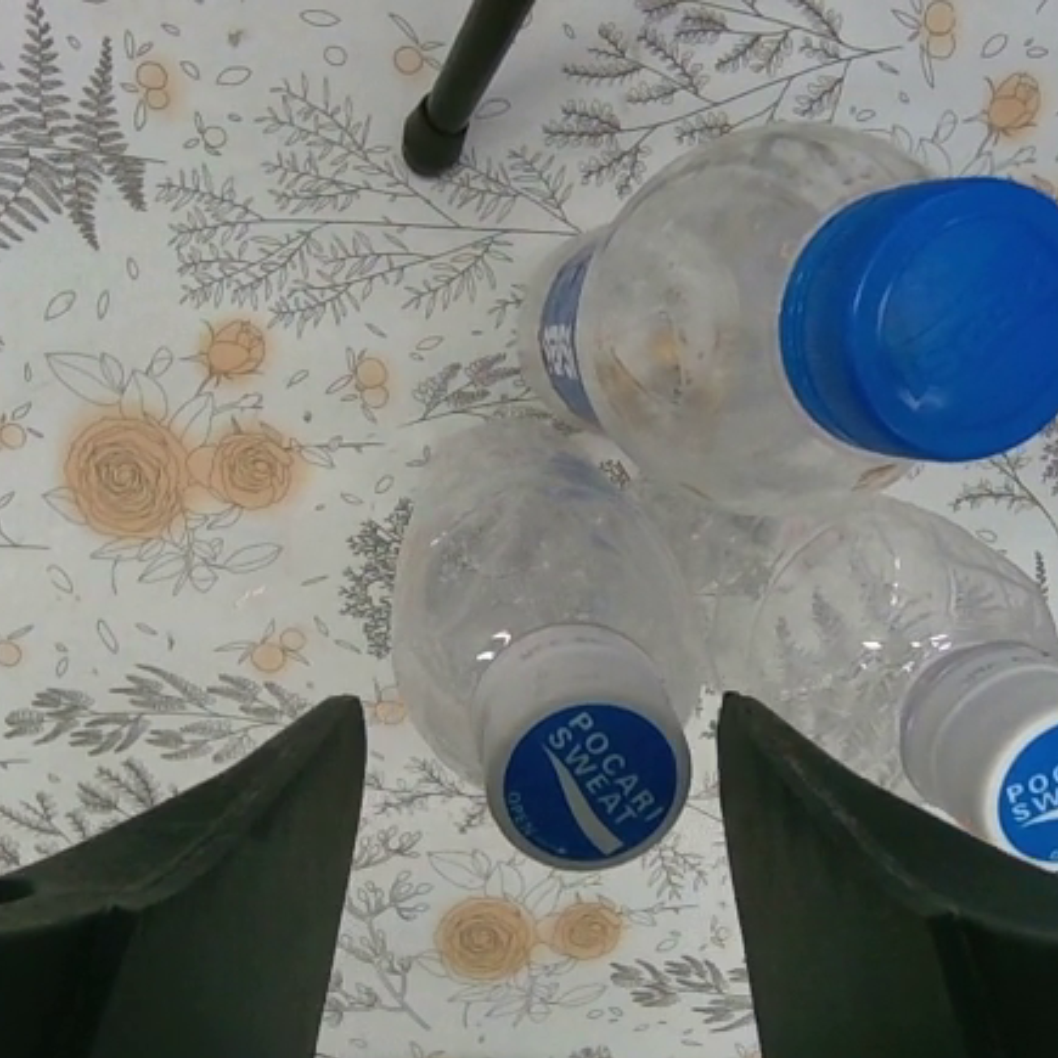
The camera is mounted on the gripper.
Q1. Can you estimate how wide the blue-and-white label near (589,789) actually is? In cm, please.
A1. Close to 2.5 cm.

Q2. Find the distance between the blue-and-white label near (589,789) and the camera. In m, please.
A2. Estimated at 0.134 m.

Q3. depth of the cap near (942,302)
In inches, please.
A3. Looks like 3.9 in.

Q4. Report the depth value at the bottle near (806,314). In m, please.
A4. Somewhere near 0.107 m.

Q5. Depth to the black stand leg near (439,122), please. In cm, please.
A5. 27.5 cm from the camera.

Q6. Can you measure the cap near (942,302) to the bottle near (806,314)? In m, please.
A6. Around 0.015 m.

